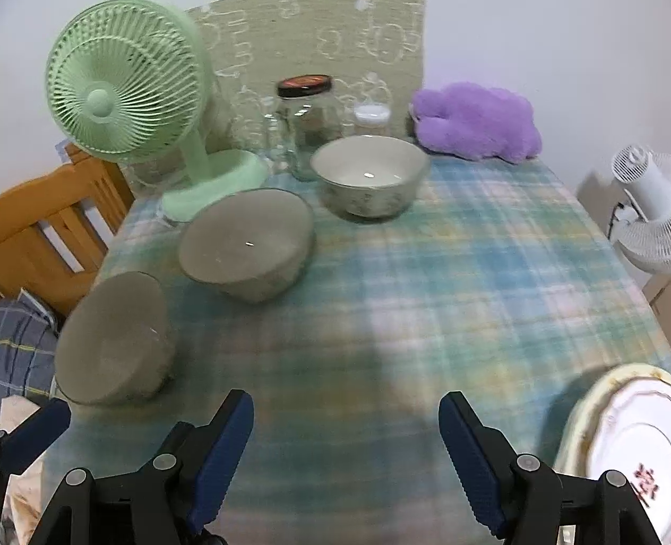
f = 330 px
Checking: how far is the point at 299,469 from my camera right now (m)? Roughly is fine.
The camera is 0.20 meters from the point at 299,469.
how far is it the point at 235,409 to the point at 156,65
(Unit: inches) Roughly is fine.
Roughly 12 inches in a straight line.
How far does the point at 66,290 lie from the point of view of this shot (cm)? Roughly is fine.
The camera is 68 centimeters from the point at 66,290.
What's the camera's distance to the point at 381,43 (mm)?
Approximately 416 millimeters.
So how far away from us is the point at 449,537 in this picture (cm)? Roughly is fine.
The point at 449,537 sits about 16 centimeters away.
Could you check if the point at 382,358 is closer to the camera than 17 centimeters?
no
